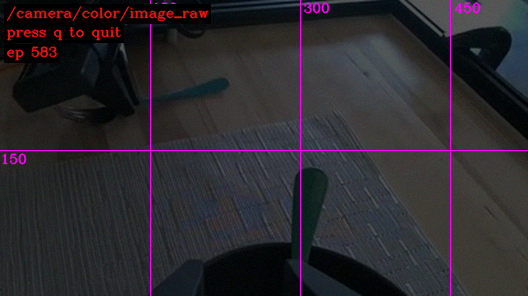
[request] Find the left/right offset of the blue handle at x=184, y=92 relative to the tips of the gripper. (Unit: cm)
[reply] left by 3.6cm
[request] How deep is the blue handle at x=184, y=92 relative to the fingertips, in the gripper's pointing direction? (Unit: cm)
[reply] 33.0cm
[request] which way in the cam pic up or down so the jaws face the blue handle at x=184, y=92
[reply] up
